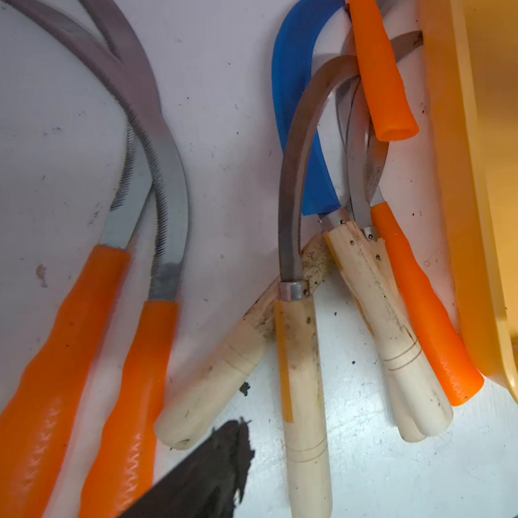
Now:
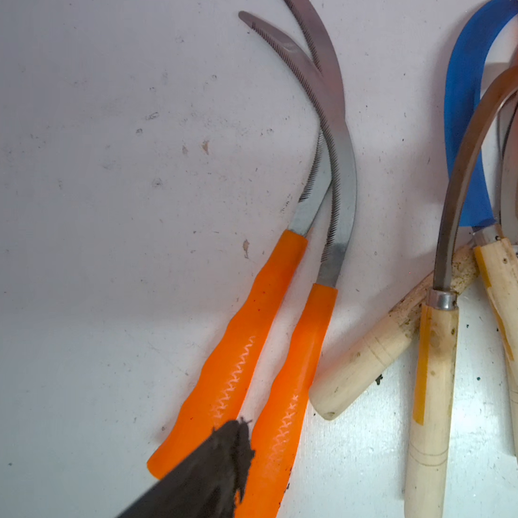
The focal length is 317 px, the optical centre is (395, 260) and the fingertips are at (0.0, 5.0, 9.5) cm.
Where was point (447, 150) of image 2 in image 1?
[281, 140]
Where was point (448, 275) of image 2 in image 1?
[298, 266]
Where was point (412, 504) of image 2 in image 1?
[297, 506]
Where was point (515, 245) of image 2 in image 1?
[367, 227]
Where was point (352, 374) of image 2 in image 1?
[205, 392]
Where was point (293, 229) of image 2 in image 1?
[108, 243]
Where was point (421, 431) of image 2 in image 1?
[292, 429]
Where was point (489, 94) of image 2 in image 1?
[315, 81]
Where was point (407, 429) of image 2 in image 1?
[283, 432]
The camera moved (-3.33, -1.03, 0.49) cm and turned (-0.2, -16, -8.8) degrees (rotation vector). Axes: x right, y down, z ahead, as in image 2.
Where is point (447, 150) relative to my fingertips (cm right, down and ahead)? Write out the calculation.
Match in image 1: (281, 140)
Lens distortion: small
With the camera's turn undone = (281, 140) rotated by (0.2, 16, 8.8) degrees = (392, 136)
Shift in x = 392 - 447 = -55 px
Pixels from centre = 392 - 395 = -3 px
Depth = (focal length · move right - pixels from centre · move ahead) / shift = (317 · (-3.33) - (-3) · 0.49) / (-55) = (-1055.61 - (-1.47)) / (-55) = -1054.14 / (-55) = 19.2 cm
Right of the camera ≈ 3.1 cm
Down from the camera ≈ -6.3 cm
Offset = (right, down, depth) - fingertips = (3.1, -6.3, 19.2) - (0.0, 5.0, 9.5) = (3.1, -11.3, 9.7) cm
Between the fingers? no
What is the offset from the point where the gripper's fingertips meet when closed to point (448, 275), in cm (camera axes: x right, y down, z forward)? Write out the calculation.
Match in image 1: (298, 266)
Lens distortion: small
With the camera's turn undone = (298, 266) rotated by (0.2, 16, 8.8) degrees = (389, 257)
Shift in x = 389 - 448 = -59 px
Pixels from centre = 389 - 395 = -6 px
Depth = (focal length · move right - pixels from centre · move ahead) / shift = (317 · (-3.33) - (-6) · 0.49) / (-59) = (-1055.61 - (-2.94)) / (-59) = -1052.67 / (-59) = 17.8 cm
Right of the camera = (x - centre x) · depth / focal length = (448 - 395) · 17.8 / 317 = 3.0 cm
Down from the camera = (y - centre y) · depth / focal length = (275 - 260) · 17.8 / 317 = 0.8 cm
Offset = (right, down, depth) - fingertips = (3.0, 0.8, 17.8) - (0.0, 5.0, 9.5) = (3.0, -4.2, 8.3) cm
Between the fingers? no
